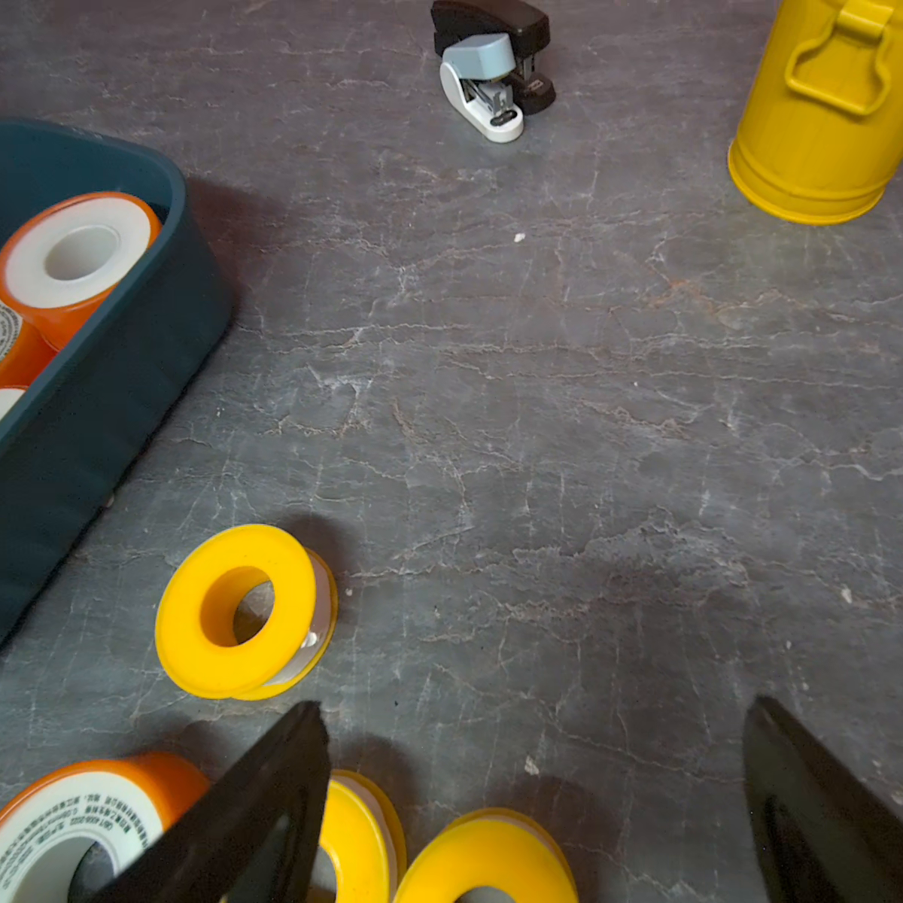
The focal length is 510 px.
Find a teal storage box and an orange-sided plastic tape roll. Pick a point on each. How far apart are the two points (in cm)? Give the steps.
Teal storage box: at (17, 509), depth ≈ 18.5 cm
Orange-sided plastic tape roll: at (72, 252), depth ≈ 23.4 cm
Difference in the image plane ≈ 10.8 cm
Depth difference = 23.4 - 18.5 = 4.9 cm
Distance = √(difference in the image plane² + depth difference²) = √(10.8² + 4.9²) = 11.9 cm
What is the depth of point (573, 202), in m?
0.31
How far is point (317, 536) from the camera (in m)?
0.22
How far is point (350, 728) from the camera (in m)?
0.19
